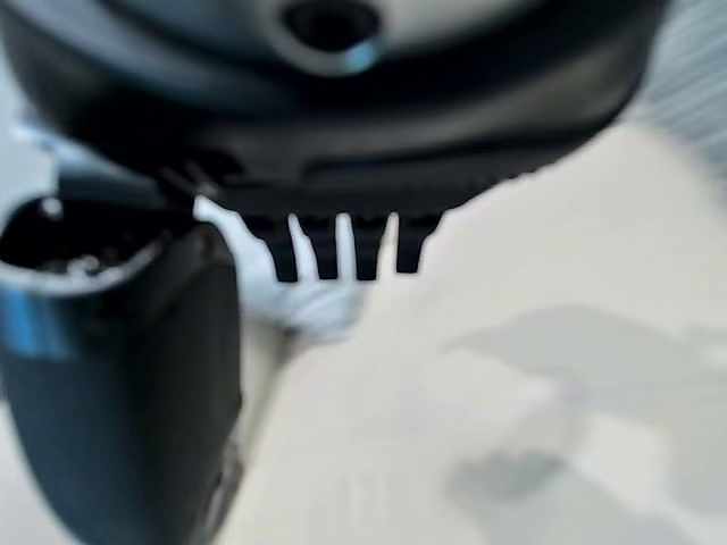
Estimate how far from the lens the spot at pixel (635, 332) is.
9.7 in
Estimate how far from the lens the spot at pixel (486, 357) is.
12.6 in
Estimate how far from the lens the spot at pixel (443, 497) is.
10.7 in
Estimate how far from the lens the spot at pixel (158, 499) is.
3.0 in
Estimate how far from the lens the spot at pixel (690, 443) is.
7.6 in
